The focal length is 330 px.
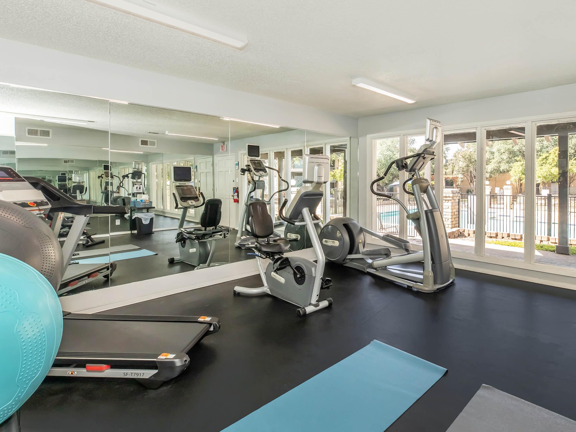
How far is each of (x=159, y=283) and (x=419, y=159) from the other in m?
3.65

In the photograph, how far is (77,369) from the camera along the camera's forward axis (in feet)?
7.28

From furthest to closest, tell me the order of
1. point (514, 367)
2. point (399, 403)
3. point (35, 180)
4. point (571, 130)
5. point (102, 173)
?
point (571, 130) → point (102, 173) → point (35, 180) → point (514, 367) → point (399, 403)

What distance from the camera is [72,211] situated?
303cm

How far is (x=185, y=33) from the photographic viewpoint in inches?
110

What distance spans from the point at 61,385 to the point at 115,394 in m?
0.42

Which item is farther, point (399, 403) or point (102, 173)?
point (102, 173)

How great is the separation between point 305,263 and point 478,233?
3.19 metres

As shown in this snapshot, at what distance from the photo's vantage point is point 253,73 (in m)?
3.82

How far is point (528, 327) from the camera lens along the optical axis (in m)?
3.06

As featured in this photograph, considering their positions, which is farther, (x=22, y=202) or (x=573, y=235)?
(x=573, y=235)

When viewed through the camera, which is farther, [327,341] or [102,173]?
[102,173]

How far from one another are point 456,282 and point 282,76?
361 centimetres

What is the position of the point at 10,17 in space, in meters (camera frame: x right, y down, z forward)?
(-2.13, -1.52, 2.58)

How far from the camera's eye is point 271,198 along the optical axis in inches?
210

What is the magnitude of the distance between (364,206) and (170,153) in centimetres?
386

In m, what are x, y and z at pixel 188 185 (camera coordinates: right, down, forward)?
(-1.28, -0.39, 4.30)

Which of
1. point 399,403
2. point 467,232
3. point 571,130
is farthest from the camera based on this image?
point 467,232

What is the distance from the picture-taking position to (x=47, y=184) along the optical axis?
117 inches

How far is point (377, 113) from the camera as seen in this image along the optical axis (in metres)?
6.02

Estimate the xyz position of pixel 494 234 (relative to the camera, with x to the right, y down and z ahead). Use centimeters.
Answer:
(324, 29, 503)

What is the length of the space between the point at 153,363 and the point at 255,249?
1738 mm

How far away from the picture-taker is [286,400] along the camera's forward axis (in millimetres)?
2091
